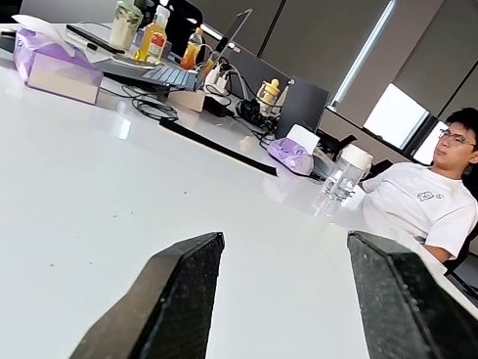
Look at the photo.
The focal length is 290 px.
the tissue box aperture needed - 0.080 meters
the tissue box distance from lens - 0.444 meters
